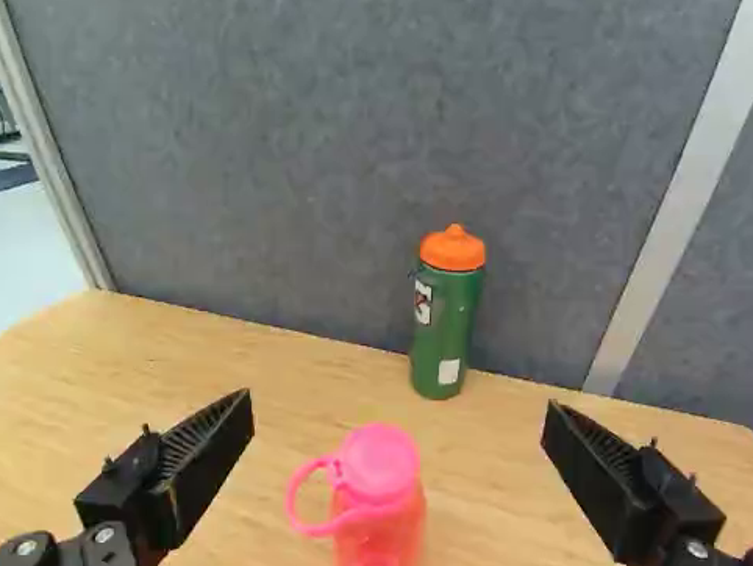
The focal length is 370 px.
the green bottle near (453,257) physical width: 6.7 centimetres
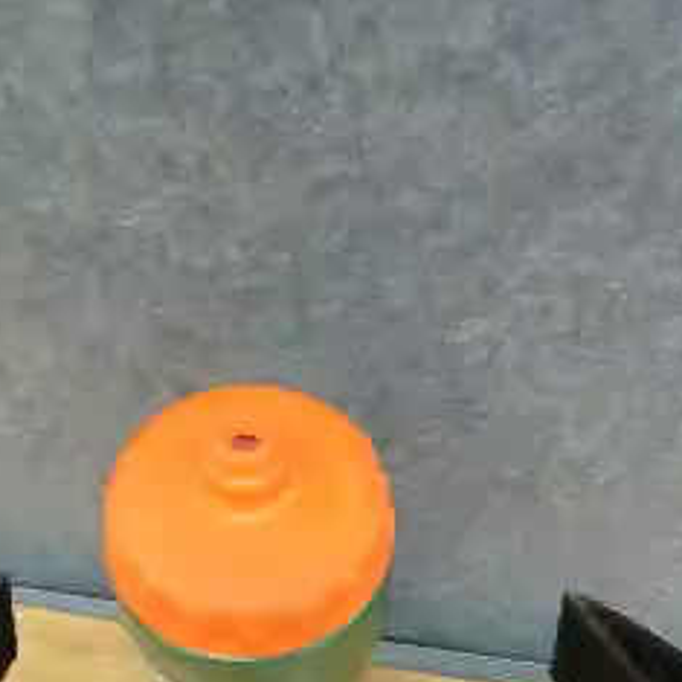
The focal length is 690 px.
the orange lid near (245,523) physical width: 6.8 centimetres
